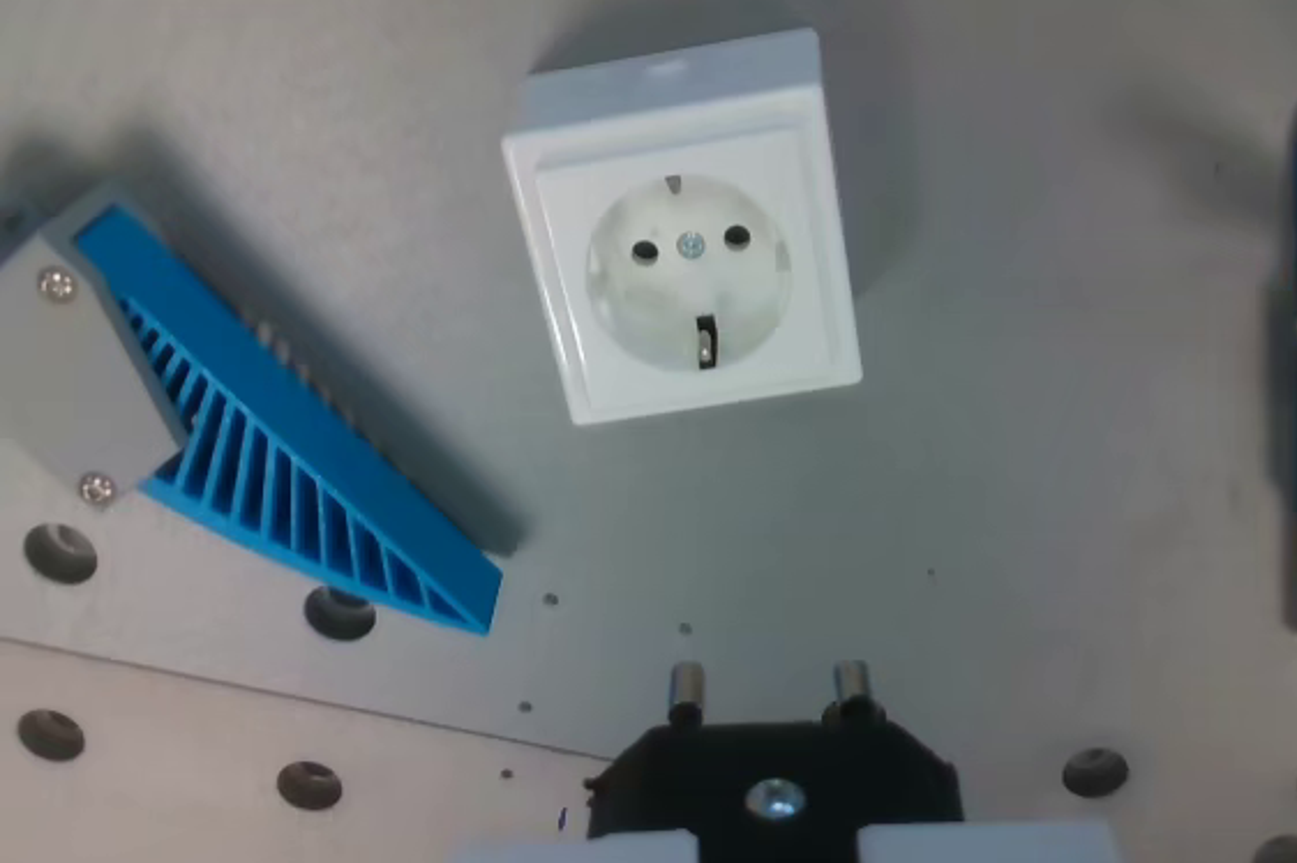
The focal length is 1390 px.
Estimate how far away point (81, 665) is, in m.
0.369
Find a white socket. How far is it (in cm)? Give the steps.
Pixel: (675, 176)
Opposite edges: (655, 59), (707, 404)
Span in the image = sqrt((707 - 655)^2 + (404 - 59)^2) = 349 px
Real span ≈ 6.8 cm
Distance from the camera = focal length * real span / span in the image = 1390 * 6.8 / 349 = 27.1 cm
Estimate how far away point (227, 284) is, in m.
0.314
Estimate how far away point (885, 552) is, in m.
0.353
